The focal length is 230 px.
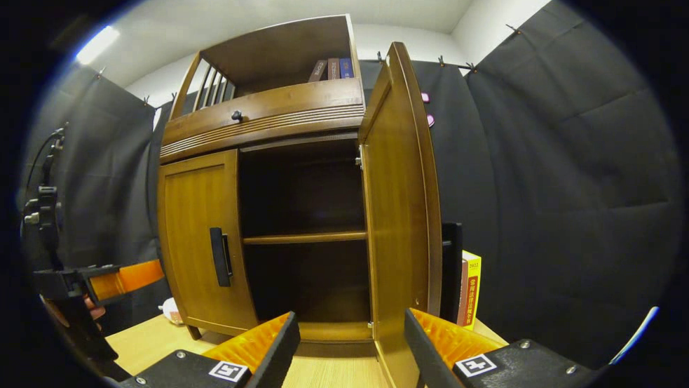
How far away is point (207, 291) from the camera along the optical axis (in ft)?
1.380

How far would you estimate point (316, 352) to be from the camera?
46.1cm

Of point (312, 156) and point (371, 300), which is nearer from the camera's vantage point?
point (371, 300)

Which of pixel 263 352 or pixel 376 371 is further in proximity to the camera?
pixel 376 371

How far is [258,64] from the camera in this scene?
29.04 inches

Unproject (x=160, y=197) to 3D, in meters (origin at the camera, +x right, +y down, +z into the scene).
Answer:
(-0.478, 0.000, 0.442)

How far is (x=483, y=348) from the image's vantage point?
6.6 centimetres

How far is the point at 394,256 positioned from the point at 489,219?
854 millimetres

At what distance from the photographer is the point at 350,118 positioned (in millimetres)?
430

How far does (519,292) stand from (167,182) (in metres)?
1.330

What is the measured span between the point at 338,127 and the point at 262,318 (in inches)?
20.61

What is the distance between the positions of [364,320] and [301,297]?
0.283 m

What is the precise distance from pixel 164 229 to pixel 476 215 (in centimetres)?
112.6

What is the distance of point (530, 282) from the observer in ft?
2.037

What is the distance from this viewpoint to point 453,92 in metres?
0.956

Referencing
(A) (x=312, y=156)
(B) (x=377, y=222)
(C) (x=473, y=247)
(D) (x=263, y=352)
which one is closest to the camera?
(D) (x=263, y=352)

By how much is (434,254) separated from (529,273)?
0.921 meters

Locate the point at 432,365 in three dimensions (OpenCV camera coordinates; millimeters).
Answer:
(41, 89, 69)

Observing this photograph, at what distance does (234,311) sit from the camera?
415 millimetres

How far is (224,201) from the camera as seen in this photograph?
1.430 feet

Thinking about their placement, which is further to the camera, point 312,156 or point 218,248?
point 312,156

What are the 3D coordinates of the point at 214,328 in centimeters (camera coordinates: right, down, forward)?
(-34.9, 39.4, 41.6)

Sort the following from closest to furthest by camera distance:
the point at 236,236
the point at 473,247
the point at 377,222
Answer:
1. the point at 377,222
2. the point at 236,236
3. the point at 473,247
